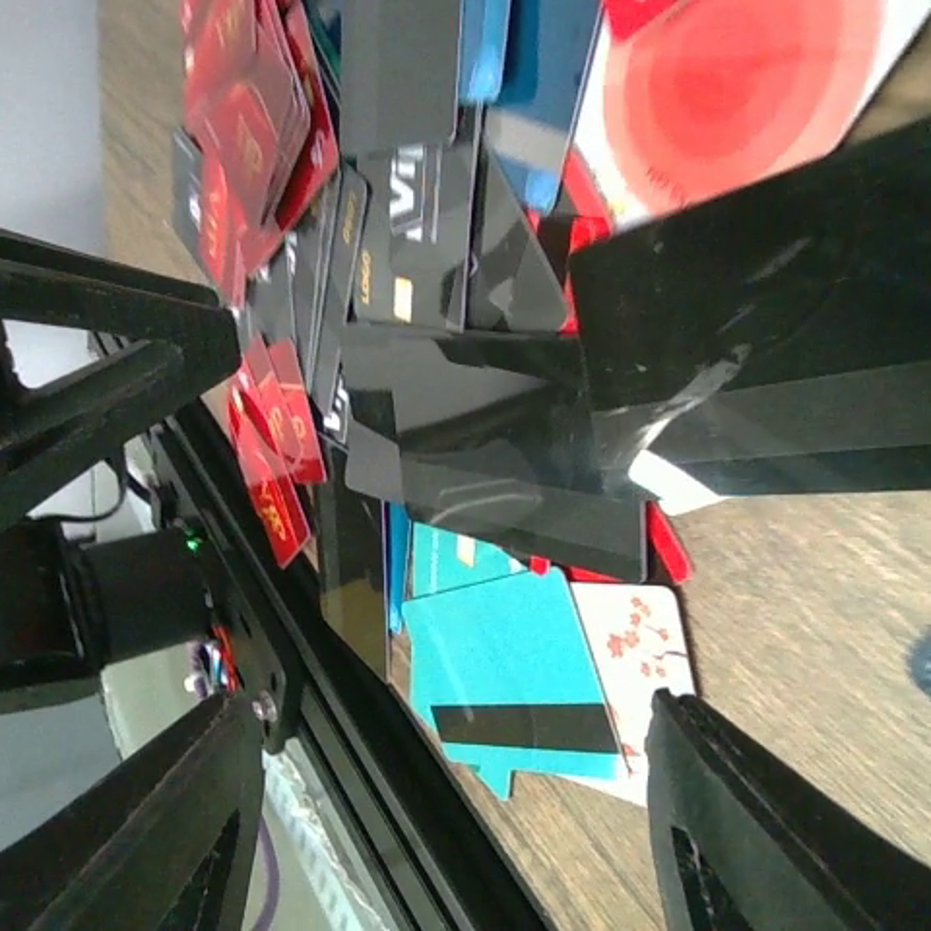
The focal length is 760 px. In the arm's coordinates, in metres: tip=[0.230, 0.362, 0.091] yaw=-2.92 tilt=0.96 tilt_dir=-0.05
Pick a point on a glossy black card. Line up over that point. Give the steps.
Glossy black card: pixel (844, 324)
Spot straight below the gripper: (794, 599)
Error right in the picture ≈ 0.006 m
Error up in the picture ≈ 0.050 m
Picture right, in the arm's axes = (cos(yaw), sin(yaw)) = (cos(-2.92), sin(-2.92)) = (-0.976, -0.220)
Picture up, in the arm's axes = (-sin(yaw), cos(yaw)) = (0.220, -0.976)
Move = error right × picture right + error up × picture up = 0.006 × (-0.976, -0.220) + 0.050 × (0.220, -0.976) = (0.005, -0.050) m
New position = tip + move = (0.230, 0.362) + (0.005, -0.050) = (0.235, 0.312) m
Distance to move = √(0.005² + (-0.050)²) = 0.050 m
Lined up to begin with (within 0.02 m)? 0.050 ≥ 0.02, so no
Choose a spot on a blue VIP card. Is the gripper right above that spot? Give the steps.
Blue VIP card: pixel (509, 693)
Spot straight below the gripper: (794, 599)
Error right in the picture ≈ -0.079 m
Error up in the picture ≈ -0.055 m
Picture right, in the arm's axes = (cos(yaw), sin(yaw)) = (cos(-2.92), sin(-2.92)) = (-0.976, -0.220)
Picture up, in the arm's axes = (-sin(yaw), cos(yaw)) = (0.220, -0.976)
Move = error right × picture right + error up × picture up = -0.079 × (-0.976, -0.220) + (-0.055) × (0.220, -0.976) = (0.065, 0.071) m
New position = tip + move = (0.230, 0.362) + (0.065, 0.071) = (0.295, 0.433) m
Distance to move = √(0.065² + 0.071²) = 0.096 m
Lined up (within 0.02 m)? 0.096 ≥ 0.02, so no
